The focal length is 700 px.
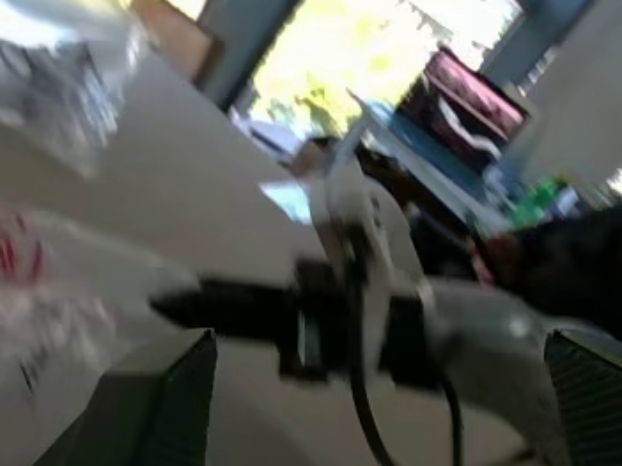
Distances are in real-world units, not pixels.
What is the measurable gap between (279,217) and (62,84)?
240 mm

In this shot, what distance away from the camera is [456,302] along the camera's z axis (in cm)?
36.0

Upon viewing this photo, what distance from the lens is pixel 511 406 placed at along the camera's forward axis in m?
0.35

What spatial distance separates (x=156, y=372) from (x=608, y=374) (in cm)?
5.5

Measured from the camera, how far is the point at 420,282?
0.36 metres

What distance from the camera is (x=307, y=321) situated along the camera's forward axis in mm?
344

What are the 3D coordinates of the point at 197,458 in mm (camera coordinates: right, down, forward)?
(-15, 31, 93)

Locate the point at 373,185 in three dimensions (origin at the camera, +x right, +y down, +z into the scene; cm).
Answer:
(2.9, -2.2, 33.0)

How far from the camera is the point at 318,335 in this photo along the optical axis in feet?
1.12

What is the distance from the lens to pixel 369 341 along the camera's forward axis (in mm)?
325

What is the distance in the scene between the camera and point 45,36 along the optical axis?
1.923 feet

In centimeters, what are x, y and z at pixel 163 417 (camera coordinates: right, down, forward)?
(-1.6, 2.0, 7.3)

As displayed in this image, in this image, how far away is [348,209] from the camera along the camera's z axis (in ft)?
1.02

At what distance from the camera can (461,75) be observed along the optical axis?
53.33 inches
